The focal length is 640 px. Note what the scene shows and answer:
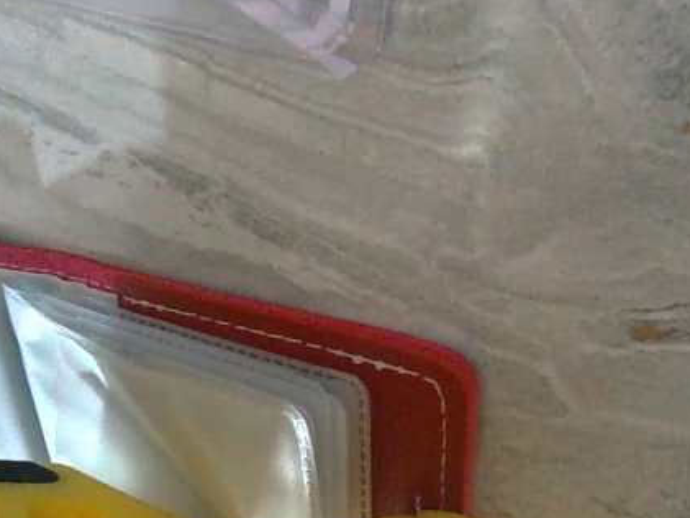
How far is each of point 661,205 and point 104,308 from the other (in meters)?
0.084

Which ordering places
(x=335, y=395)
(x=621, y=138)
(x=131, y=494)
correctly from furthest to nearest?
(x=131, y=494) → (x=335, y=395) → (x=621, y=138)

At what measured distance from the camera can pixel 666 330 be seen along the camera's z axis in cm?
6.6

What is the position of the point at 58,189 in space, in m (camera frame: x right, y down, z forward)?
(-0.045, -0.011, 0.106)

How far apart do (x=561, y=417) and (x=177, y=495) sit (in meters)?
0.063

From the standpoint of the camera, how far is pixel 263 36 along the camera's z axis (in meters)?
0.078

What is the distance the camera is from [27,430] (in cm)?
12.8

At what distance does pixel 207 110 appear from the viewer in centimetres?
8.6

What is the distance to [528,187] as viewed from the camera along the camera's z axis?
0.068 meters

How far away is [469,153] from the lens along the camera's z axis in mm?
70

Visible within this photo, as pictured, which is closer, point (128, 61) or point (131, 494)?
point (128, 61)

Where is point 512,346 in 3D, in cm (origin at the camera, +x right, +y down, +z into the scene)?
(2.0, 1.1, 7.6)

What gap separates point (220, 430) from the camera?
0.092 m

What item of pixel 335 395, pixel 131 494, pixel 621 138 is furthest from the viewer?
pixel 131 494

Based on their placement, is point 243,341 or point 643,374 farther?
point 243,341

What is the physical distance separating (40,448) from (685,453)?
0.116 meters

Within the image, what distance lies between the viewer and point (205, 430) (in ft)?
0.308

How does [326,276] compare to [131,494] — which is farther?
[131,494]

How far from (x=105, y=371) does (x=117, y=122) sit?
0.038m

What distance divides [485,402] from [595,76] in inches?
1.63

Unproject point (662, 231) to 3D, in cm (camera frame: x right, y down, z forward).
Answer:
(3.3, -0.3, 6.3)

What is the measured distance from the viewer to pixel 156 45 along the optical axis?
87mm

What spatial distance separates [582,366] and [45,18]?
86 mm
